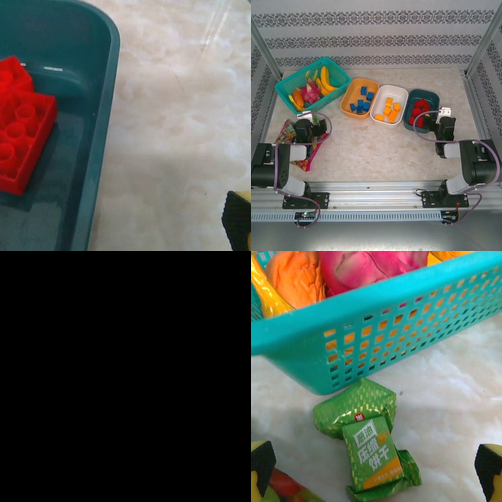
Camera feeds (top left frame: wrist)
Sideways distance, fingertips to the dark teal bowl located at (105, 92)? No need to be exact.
Right by 1 cm.
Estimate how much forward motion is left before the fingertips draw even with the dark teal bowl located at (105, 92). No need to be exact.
6 cm.
